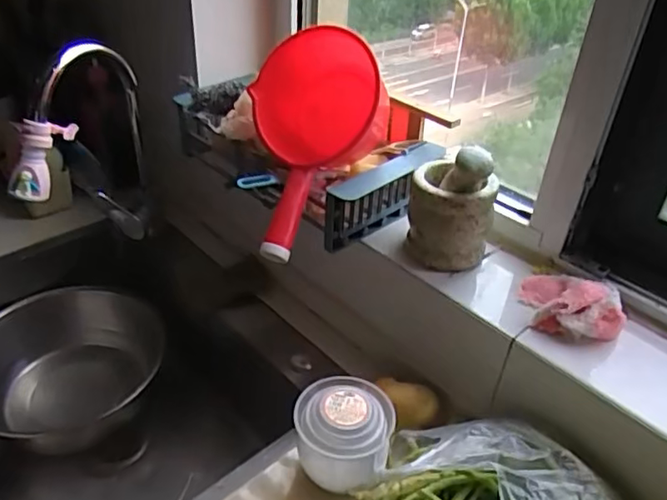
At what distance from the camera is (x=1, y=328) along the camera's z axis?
0.979 meters

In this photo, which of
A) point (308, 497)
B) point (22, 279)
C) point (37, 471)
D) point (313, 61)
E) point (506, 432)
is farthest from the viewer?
point (22, 279)

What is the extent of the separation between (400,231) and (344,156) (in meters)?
0.131

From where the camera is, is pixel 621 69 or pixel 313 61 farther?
pixel 313 61

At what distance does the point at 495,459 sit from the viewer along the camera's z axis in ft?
1.883

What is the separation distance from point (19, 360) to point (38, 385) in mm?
73

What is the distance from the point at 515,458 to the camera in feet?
1.901

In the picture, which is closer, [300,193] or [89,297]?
[300,193]

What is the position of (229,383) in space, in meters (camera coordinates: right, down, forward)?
(-0.171, 0.220, 0.968)

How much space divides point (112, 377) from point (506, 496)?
0.736 meters

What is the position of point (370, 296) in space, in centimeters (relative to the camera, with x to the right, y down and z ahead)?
(5.1, 6.4, 81.8)

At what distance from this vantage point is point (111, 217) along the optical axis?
98.8 cm

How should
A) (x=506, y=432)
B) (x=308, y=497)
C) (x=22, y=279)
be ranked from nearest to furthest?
1. (x=506, y=432)
2. (x=308, y=497)
3. (x=22, y=279)

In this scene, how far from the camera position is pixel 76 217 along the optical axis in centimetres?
107.8

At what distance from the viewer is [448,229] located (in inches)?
27.35

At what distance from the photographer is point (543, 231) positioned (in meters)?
0.749

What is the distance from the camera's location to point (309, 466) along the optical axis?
642mm

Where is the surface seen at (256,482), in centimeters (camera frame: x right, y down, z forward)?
(-8.7, 26.2, 66.5)

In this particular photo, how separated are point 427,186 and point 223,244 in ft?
1.421

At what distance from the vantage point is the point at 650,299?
0.695 m

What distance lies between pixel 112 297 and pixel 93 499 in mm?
335

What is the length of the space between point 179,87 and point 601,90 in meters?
0.578

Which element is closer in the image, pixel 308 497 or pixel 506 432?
pixel 506 432
